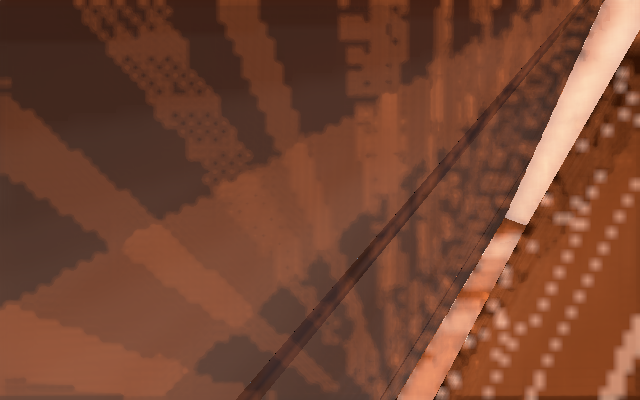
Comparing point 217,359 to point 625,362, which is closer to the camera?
point 625,362

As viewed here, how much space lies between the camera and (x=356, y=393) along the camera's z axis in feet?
1.02

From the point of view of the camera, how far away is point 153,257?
0.06 meters

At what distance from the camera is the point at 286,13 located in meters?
0.06

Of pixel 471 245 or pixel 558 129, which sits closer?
pixel 471 245

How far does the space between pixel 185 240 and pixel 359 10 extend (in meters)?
0.09

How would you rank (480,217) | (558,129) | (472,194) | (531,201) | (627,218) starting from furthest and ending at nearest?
(531,201)
(558,129)
(480,217)
(472,194)
(627,218)

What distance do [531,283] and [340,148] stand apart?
0.451ft

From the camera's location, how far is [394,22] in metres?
0.09

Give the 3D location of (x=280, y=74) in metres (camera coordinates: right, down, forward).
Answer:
(-0.011, -0.035, 0.069)

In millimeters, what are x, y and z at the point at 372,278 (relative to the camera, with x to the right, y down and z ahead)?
(40, 59, 188)

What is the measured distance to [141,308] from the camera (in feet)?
0.22

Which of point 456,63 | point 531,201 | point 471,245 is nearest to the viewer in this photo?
point 456,63

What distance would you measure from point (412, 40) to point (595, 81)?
87.8 centimetres

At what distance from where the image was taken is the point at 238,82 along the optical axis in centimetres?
6.2

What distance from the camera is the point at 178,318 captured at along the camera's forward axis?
7.7 cm

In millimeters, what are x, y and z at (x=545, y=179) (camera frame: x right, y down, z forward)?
(785, -71, 865)

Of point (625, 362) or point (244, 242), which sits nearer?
point (625, 362)

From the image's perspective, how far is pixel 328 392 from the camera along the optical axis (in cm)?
22.3

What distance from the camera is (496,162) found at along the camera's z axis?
38.0cm

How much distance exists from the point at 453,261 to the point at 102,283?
52.2 cm

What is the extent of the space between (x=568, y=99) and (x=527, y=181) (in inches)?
12.36

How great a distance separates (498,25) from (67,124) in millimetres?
234
